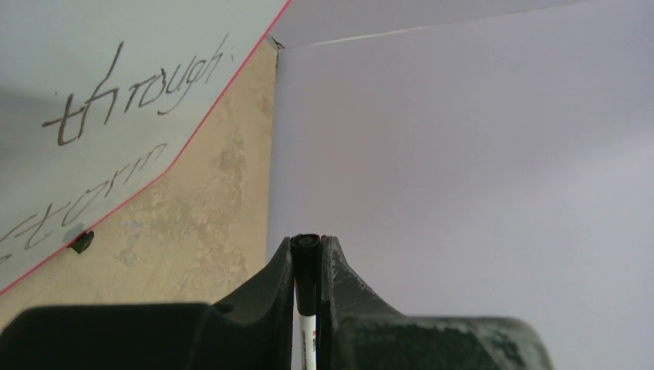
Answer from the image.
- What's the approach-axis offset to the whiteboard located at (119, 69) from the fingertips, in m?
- 0.062 meters.
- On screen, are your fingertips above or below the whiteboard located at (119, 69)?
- Below.
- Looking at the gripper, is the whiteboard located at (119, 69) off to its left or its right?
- Left.
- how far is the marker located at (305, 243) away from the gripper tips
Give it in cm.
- 1.7 centimeters.
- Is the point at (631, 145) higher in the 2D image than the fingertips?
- Yes.
